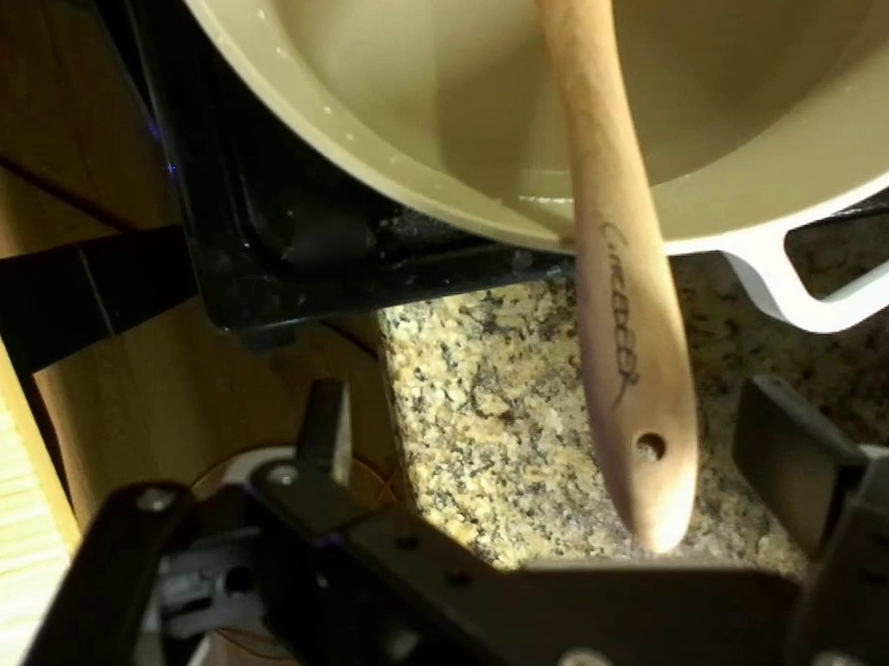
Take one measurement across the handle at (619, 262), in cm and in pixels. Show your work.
Real size ≈ 1.9 cm
Edge pixels: (576, 270), (663, 256)
Size in pixels = √((663 - 576)² + (270 - 256)²) = 88 px
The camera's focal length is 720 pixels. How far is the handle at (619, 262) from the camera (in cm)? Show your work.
Depth = focal length × real size / size in pixels = 720 × 1.9 / 88 = 15.5 cm
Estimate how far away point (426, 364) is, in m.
0.367
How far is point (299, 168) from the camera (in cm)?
29.8
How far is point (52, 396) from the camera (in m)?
1.257
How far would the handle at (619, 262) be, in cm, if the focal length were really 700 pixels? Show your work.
Depth = focal length × real size / size in pixels = 700 × 1.9 / 88 = 15.1 cm
